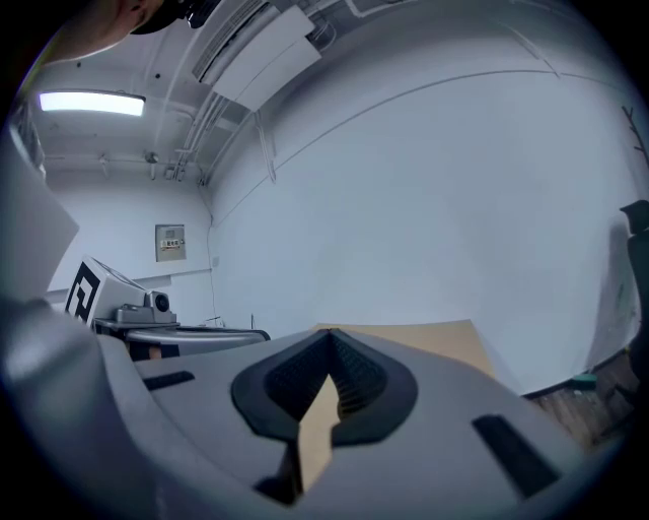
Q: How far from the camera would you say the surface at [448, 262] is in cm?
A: approximately 64 cm
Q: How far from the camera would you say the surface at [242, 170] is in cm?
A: approximately 157 cm
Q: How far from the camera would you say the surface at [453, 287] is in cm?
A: approximately 63 cm
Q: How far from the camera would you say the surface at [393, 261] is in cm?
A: approximately 80 cm
